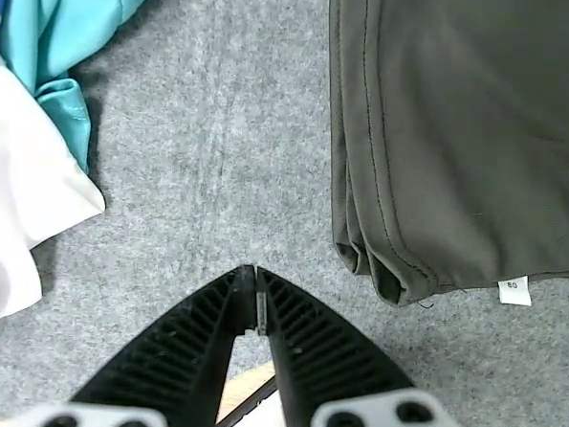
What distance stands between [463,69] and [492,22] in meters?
0.022

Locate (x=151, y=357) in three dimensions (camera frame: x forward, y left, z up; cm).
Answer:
(9.2, 2.8, -3.0)

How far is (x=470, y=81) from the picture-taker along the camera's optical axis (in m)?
0.199

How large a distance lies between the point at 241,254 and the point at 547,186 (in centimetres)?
15.3

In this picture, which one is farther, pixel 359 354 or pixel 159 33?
pixel 159 33

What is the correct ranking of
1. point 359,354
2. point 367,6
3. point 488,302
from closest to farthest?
point 359,354
point 367,6
point 488,302

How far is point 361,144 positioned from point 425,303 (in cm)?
9.3

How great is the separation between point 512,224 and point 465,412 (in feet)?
0.375

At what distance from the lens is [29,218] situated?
0.206m

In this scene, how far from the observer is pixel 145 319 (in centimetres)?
24.0

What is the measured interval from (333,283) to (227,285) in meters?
0.117

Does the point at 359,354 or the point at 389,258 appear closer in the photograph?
the point at 359,354

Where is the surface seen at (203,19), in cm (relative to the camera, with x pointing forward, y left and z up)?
(19.2, 3.6, 8.6)

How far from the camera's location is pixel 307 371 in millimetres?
89

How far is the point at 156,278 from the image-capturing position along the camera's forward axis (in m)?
0.232

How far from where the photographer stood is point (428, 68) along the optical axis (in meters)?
0.197

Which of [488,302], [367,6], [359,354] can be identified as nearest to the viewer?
[359,354]

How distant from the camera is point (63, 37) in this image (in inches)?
6.89

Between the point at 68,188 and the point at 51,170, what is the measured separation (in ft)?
0.036

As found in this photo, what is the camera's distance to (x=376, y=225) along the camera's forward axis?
0.213m

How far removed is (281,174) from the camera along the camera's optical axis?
0.213 metres

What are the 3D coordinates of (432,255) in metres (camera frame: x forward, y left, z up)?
(0.222, -0.075, -0.021)
